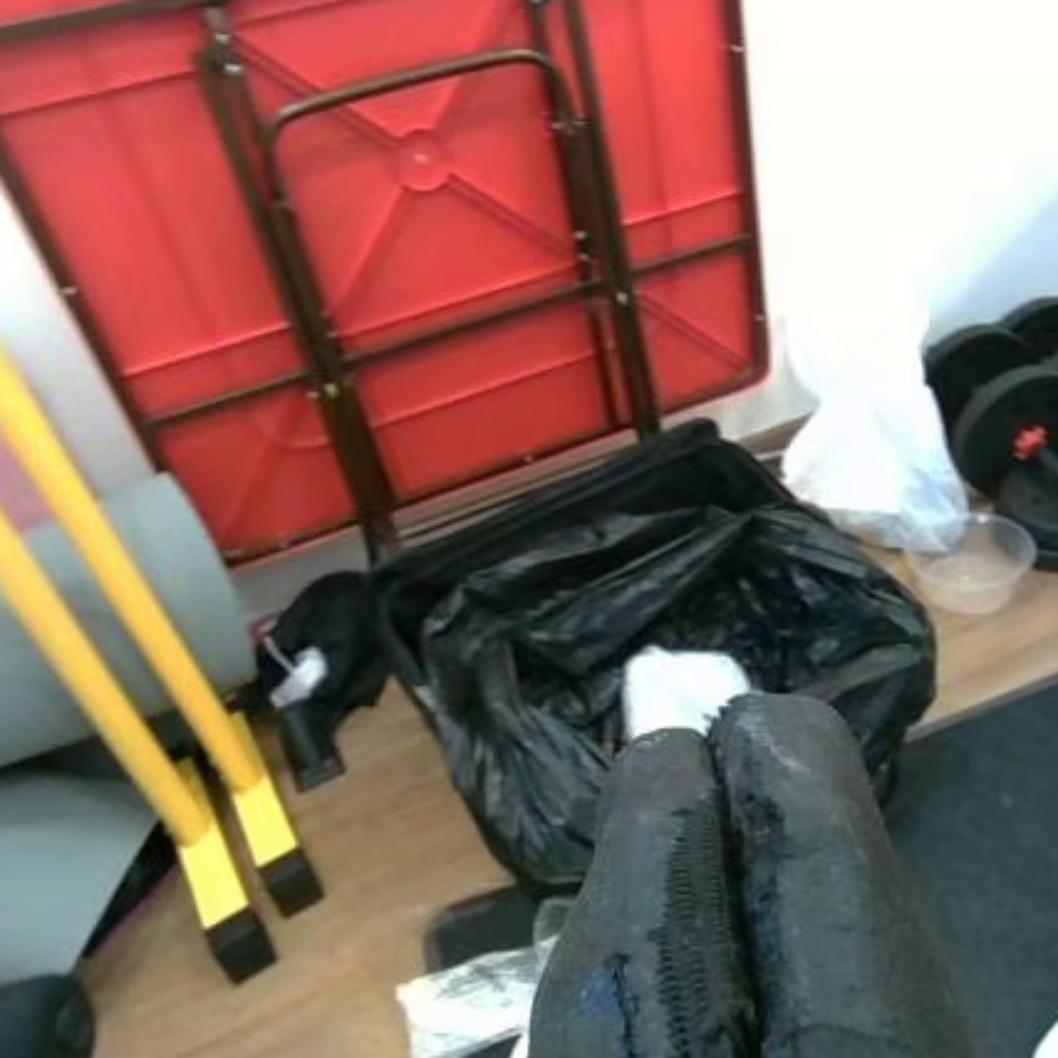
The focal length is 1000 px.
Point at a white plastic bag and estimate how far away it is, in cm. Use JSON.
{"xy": [868, 462], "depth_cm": 132.9}
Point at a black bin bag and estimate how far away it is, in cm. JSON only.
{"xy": [677, 548], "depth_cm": 104.9}
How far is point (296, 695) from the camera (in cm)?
120.7
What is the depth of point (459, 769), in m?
0.861
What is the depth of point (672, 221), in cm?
123.3
